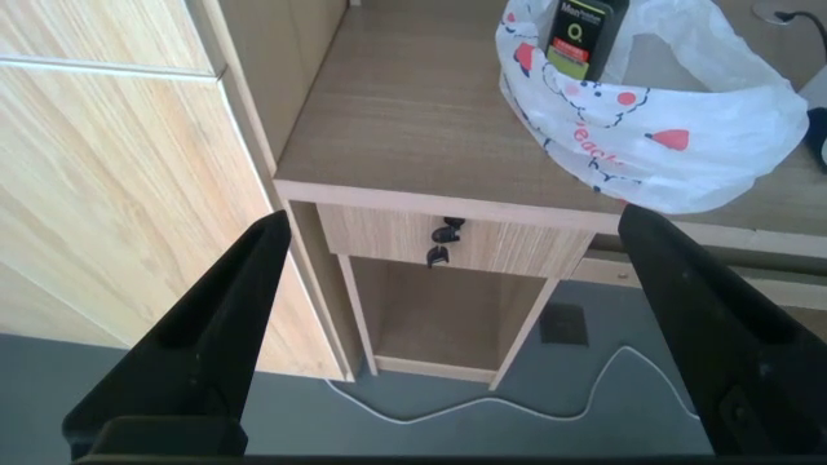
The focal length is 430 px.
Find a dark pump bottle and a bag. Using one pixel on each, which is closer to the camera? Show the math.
Dark pump bottle: pixel (578, 21), depth ~ 42.7 cm
Bag: pixel (669, 147), depth ~ 32.5 cm
Comparison: 32.5 < 42.7
Answer: bag
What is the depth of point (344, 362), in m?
0.872
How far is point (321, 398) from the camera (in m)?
0.984
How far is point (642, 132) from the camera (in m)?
0.324
